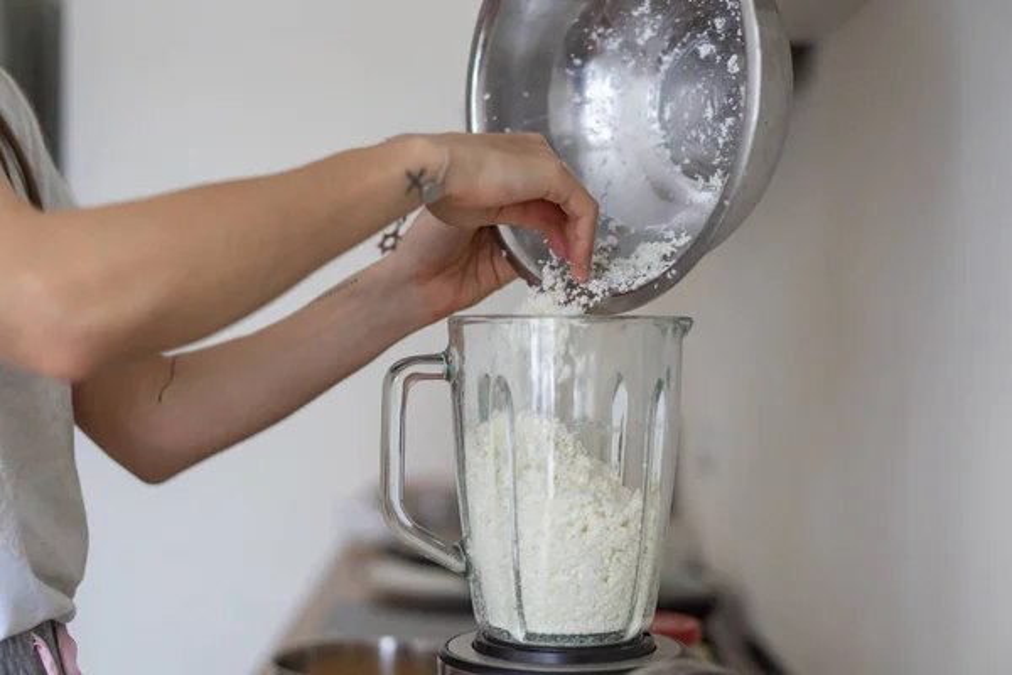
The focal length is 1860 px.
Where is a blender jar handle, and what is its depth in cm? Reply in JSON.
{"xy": [397, 459], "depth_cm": 118.9}
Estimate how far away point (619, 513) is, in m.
1.122
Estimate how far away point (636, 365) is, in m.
1.135
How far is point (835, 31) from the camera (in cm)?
148.6
